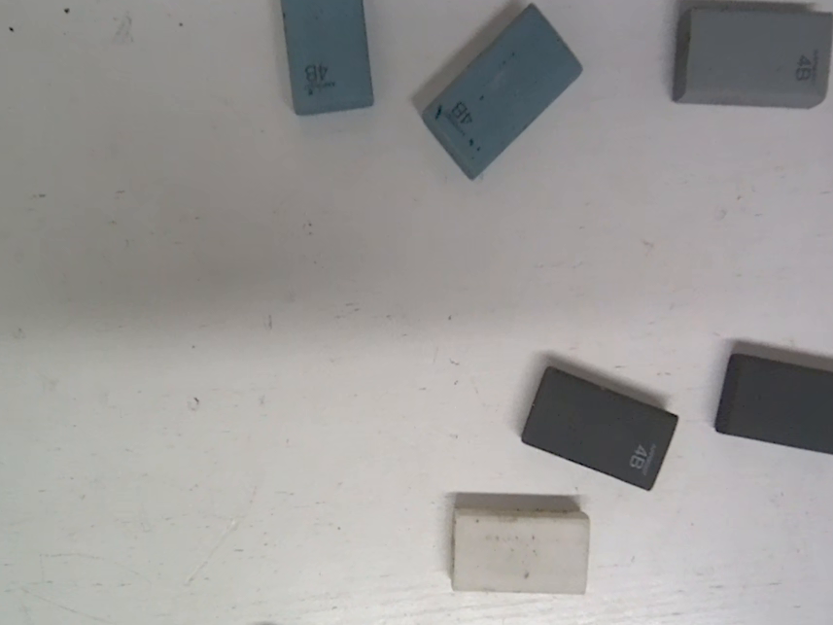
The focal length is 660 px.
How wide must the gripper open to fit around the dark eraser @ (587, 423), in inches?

I'd estimate 1.0 in.

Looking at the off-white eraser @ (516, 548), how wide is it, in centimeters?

Around 2.6 cm, I'd say.

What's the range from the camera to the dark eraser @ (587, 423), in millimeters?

The dark eraser @ (587, 423) sits about 211 mm away.

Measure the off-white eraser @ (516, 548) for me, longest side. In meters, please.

It measures roughly 0.044 m.

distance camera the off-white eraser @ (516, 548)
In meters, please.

The depth is 0.213 m.

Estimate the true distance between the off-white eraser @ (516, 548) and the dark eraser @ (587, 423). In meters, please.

0.044 m or so.

